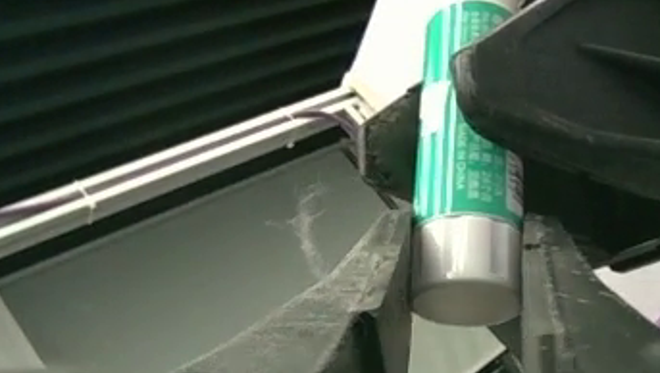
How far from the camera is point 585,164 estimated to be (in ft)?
0.482

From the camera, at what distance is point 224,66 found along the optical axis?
3440mm

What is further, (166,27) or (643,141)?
(166,27)

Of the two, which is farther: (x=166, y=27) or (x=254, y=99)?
(x=254, y=99)

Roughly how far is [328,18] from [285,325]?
141.83 inches

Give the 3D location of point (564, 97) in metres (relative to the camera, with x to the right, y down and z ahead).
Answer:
(0.043, -0.016, 0.149)

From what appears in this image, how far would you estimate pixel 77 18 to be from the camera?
2817 mm

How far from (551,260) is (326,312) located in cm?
3.3

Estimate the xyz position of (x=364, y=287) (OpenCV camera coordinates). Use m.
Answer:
(0.005, 0.013, 0.113)

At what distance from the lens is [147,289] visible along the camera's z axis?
12.856 ft

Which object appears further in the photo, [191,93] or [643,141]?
[191,93]

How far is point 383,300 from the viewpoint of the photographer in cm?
11.2

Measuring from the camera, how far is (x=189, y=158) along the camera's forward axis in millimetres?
929

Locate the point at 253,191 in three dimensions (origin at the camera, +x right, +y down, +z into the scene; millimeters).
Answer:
(-341, 17, 4145)

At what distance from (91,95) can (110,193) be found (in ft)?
7.876

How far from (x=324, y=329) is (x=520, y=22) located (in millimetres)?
78

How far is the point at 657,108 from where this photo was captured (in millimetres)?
163

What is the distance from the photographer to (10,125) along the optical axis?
3162 millimetres

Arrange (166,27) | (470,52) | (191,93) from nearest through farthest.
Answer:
(470,52), (166,27), (191,93)

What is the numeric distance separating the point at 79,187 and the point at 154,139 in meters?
2.686

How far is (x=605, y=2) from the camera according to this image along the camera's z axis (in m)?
0.166

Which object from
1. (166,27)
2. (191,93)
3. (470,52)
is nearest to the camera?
(470,52)

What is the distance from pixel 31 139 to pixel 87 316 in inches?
38.66
